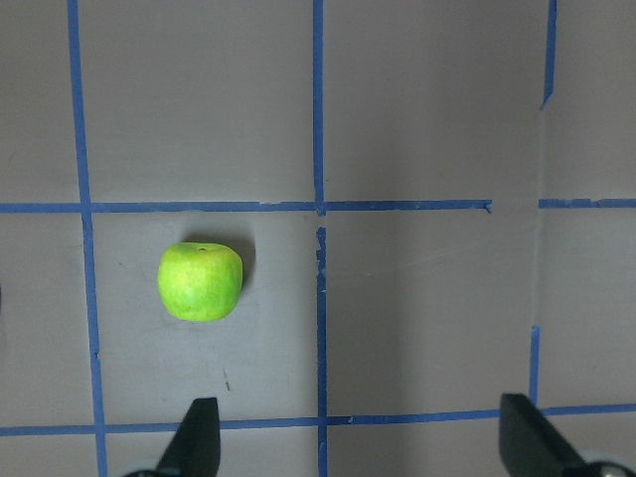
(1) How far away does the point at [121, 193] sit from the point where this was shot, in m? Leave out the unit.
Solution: 0.469
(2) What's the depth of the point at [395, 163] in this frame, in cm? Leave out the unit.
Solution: 48.2
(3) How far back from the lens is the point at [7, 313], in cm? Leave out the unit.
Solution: 47.6
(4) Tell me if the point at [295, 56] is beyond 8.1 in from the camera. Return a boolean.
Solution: true
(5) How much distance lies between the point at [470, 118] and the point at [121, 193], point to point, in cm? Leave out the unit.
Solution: 36.8
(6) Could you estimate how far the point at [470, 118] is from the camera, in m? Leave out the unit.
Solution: 0.482
